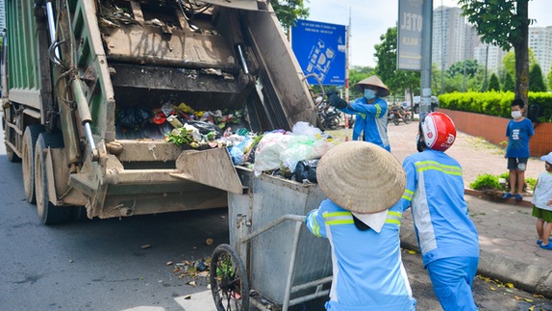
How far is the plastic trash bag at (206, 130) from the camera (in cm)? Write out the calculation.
Edges: (187, 124), (221, 130)
Physical size ≈ 31.3 cm
Size in pixels = sqrt((221 - 187)^2 + (130 - 124)^2) = 35 px
Focal length ≈ 460 px
Distance from the camera = focal length * physical size / size in pixels = 460 * 31.3 / 35 = 411.4 cm
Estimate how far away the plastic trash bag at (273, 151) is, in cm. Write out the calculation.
Edges: (276, 131), (258, 175)
Physical size ≈ 30.6 cm
Size in pixels = sqrt((276 - 258)^2 + (175 - 131)^2) = 48 px
Distance from the camera = focal length * physical size / size in pixels = 460 * 30.6 / 48 = 293.2 cm
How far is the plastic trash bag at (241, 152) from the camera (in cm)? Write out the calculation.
Edges: (246, 135), (236, 165)
Physical size ≈ 22.7 cm
Size in pixels = sqrt((246 - 236)^2 + (165 - 135)^2) = 32 px
Distance from the camera = focal length * physical size / size in pixels = 460 * 22.7 / 32 = 326.3 cm
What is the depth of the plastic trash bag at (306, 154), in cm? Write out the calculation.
Edges: (282, 166), (333, 141)
Physical size ≈ 37.0 cm
Size in pixels = sqrt((333 - 282)^2 + (166 - 141)^2) = 57 px
Distance from the camera = focal length * physical size / size in pixels = 460 * 37.0 / 57 = 298.6 cm
